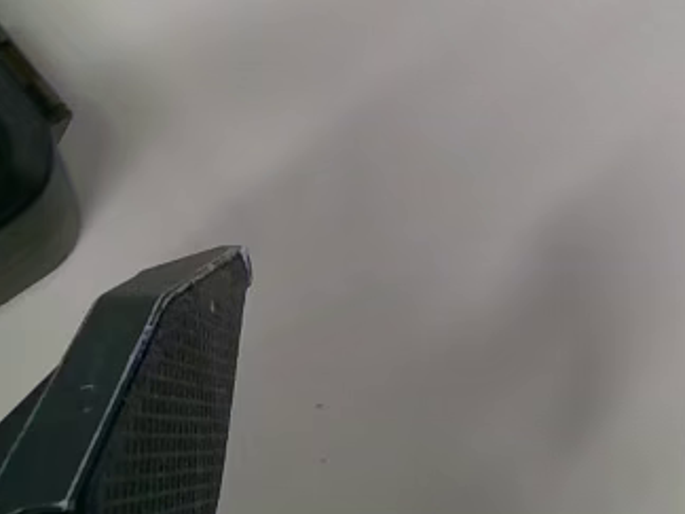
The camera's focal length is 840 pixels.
Measured in 3D, the distance from pixel 100,3 to pixel 426,85 is 71 millimetres.
The camera is separated from pixel 100,3 by 174 millimetres.
From the viewpoint of this photo, pixel 210,127 is 168 millimetres away.
